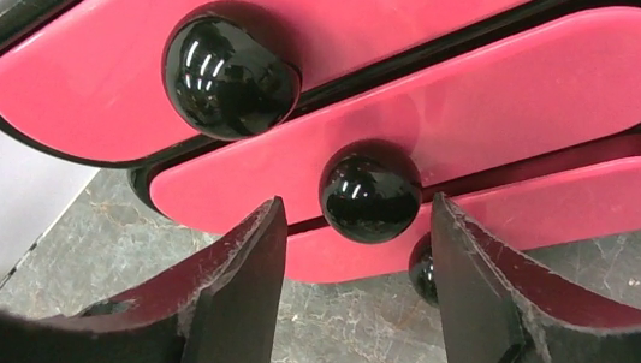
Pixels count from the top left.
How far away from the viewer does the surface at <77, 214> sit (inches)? 18.3 in
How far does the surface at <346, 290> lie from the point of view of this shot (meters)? 0.260 m
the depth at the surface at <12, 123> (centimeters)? 16.4 cm
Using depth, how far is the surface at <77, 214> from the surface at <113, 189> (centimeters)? 4.6 cm
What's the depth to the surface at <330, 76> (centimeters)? 13.2 cm
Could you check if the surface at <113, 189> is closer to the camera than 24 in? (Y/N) Y
